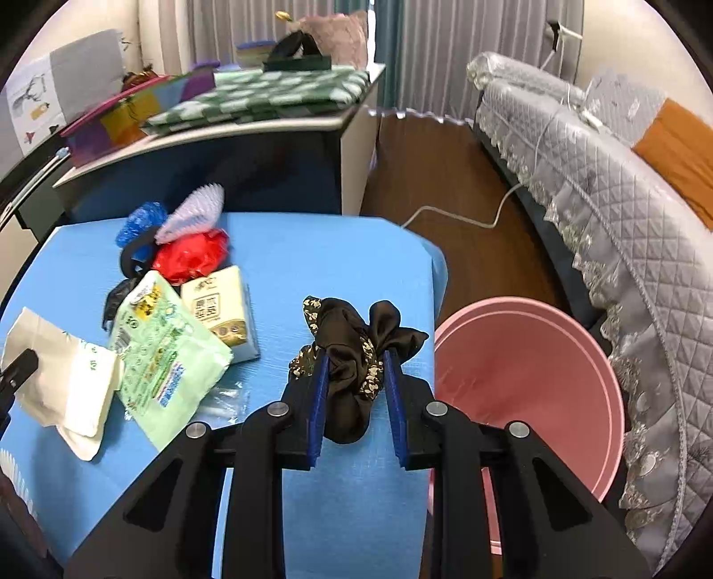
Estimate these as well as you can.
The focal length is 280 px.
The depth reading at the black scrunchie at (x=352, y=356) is 117 millimeters.
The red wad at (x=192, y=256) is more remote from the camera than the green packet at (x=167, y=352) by 44 millimeters.
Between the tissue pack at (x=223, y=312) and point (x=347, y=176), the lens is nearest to the tissue pack at (x=223, y=312).
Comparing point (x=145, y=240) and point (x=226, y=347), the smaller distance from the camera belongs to point (x=226, y=347).
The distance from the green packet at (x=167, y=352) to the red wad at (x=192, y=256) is 81 millimeters.
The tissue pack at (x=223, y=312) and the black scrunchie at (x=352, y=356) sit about 104 millimeters from each other.
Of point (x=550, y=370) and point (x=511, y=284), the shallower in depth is point (x=550, y=370).
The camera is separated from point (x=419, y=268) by 234 millimeters.
